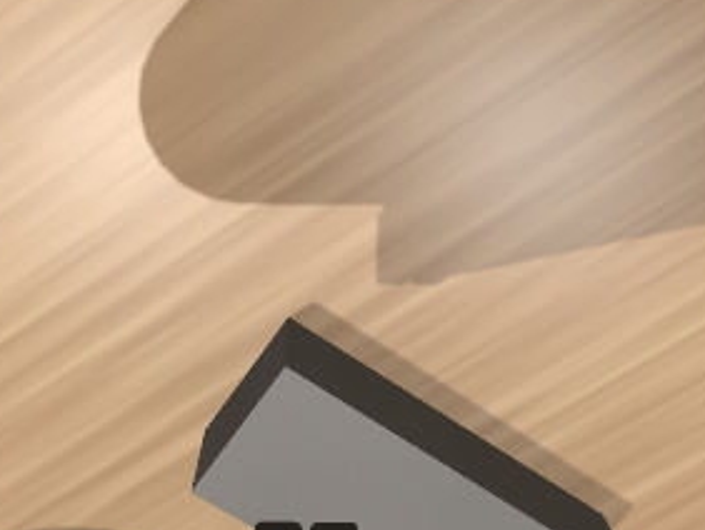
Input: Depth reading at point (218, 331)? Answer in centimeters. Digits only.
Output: 17.6
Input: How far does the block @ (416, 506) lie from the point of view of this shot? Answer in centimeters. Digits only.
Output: 16.6
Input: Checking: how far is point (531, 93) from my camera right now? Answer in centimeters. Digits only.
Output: 16.2
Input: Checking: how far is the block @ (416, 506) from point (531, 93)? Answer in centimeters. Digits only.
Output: 8.0
